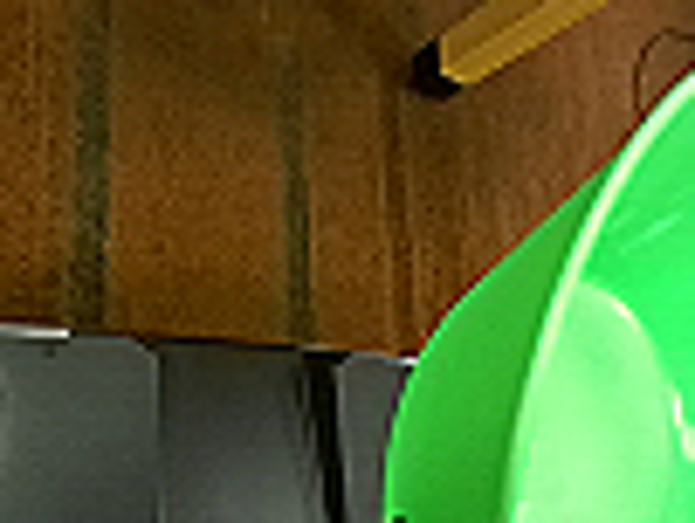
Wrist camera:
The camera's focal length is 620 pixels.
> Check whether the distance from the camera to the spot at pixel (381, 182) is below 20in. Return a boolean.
false
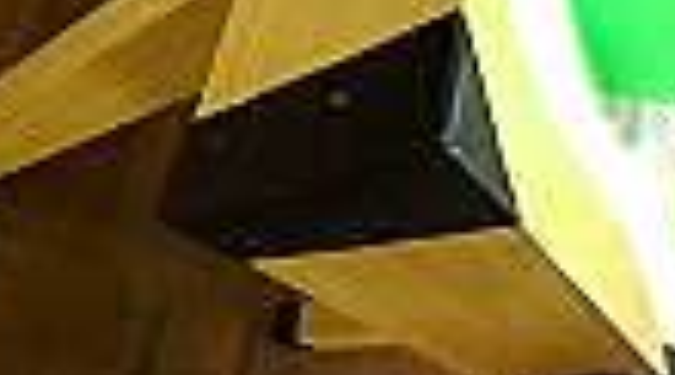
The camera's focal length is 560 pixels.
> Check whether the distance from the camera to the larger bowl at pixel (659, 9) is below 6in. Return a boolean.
false
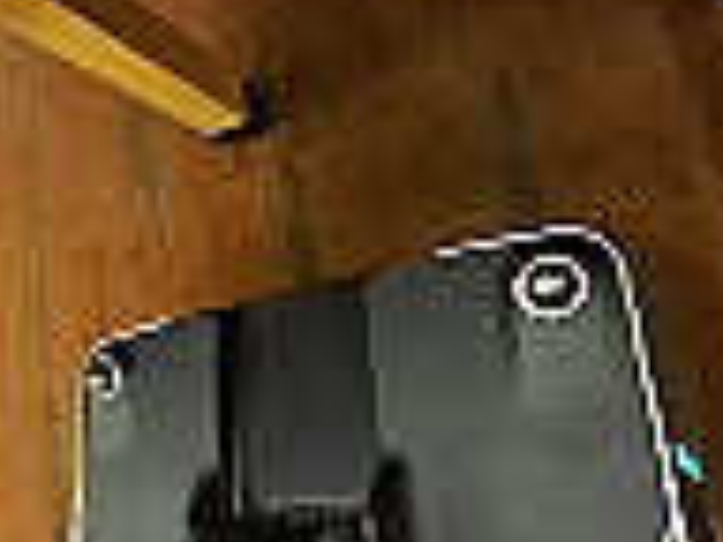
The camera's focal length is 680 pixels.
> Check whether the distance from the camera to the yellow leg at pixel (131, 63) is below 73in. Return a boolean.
true
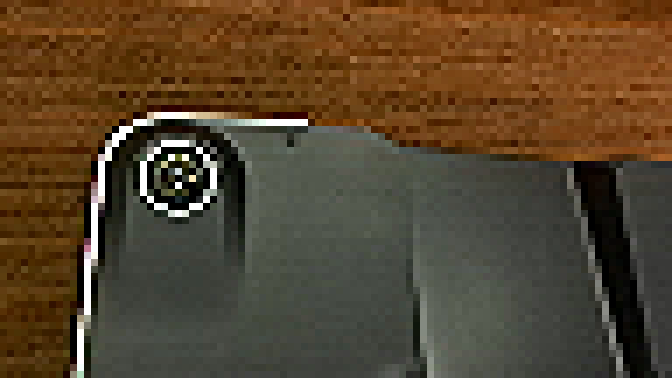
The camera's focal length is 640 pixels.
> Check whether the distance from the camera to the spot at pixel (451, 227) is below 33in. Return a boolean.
true
